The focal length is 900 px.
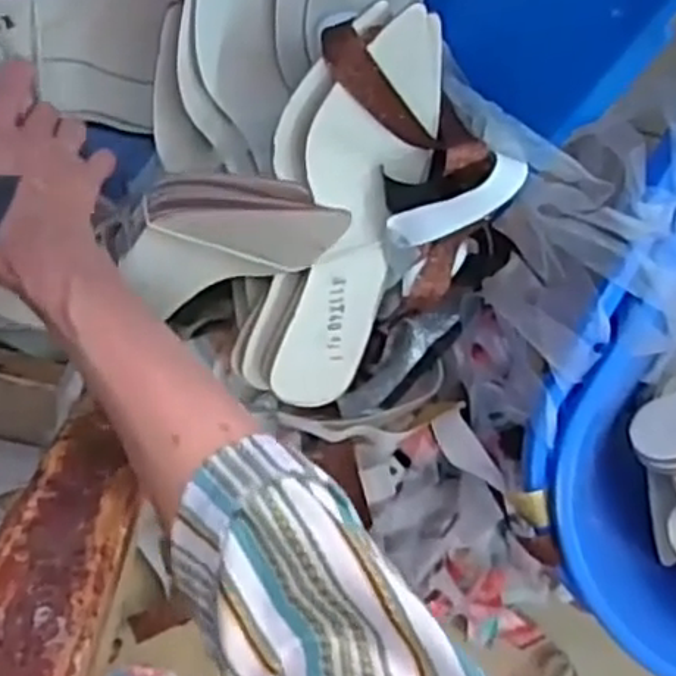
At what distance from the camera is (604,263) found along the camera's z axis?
54.9 cm

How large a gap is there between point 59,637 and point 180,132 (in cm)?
34.9

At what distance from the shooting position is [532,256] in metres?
0.65

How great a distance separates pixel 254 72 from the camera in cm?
53.3

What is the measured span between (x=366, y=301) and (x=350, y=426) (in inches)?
4.54

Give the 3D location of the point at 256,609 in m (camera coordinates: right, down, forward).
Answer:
(-0.029, 0.094, 0.326)

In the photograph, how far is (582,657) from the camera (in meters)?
0.85

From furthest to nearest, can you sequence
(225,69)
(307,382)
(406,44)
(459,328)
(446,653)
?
(459,328), (307,382), (225,69), (406,44), (446,653)

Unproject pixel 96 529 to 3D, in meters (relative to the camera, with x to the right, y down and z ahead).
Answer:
(-0.093, 0.073, 0.352)

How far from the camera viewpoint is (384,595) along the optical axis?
307 millimetres

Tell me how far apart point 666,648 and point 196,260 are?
0.37m

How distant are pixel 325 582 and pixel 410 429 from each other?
35.9 centimetres

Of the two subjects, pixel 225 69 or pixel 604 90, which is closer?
pixel 604 90

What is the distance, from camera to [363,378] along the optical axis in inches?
26.29

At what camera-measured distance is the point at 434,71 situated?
0.49 meters

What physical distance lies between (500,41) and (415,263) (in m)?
0.14

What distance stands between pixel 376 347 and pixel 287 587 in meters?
0.36

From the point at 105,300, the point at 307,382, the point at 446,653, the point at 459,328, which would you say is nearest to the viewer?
the point at 446,653

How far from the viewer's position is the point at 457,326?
64.4 centimetres

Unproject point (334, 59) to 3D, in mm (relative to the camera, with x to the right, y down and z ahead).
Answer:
(-2, -150, 472)

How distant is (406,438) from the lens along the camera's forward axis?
667 millimetres

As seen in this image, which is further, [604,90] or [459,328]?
[459,328]

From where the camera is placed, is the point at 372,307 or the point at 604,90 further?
the point at 372,307
